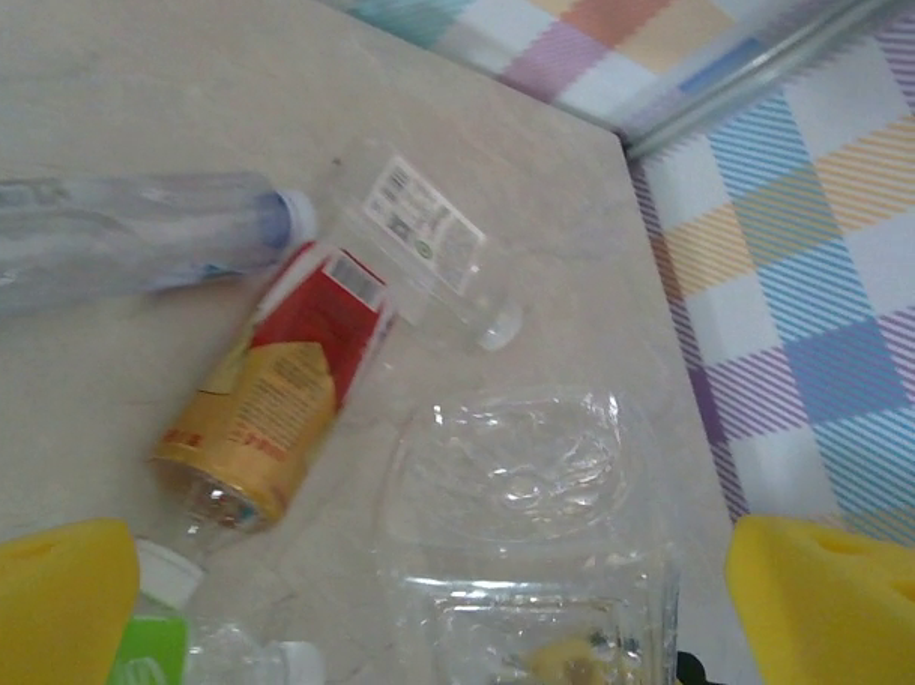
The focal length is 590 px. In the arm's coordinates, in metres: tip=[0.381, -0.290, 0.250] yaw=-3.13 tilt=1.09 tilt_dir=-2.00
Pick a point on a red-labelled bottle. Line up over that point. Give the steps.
Red-labelled bottle: pixel (277, 400)
Where the gripper would land: (92, 601)
Gap right in the image ≈ 0.042 m
Gap up in the image ≈ 0.081 m
Image right, in the arm's axes = (cos(yaw), sin(yaw)) = (cos(-3.13), sin(-3.13)) = (-1.000, -0.012)
Image up, in the arm's axes = (-sin(yaw), cos(yaw)) = (0.012, -1.000)
Move = gap right * image right + gap up * image up = 0.042 * (-1.000, -0.012) + 0.081 * (0.012, -1.000) = (-0.041, -0.082) m
Goal = tip + move = (0.381, -0.290) + (-0.041, -0.082) = (0.340, -0.372) m
Length of the move = sqrt((-0.041)^2 + (-0.082)^2) = 0.092 m
Lined up before moving (within 0.02 m)? 0.092 >= 0.02, so no
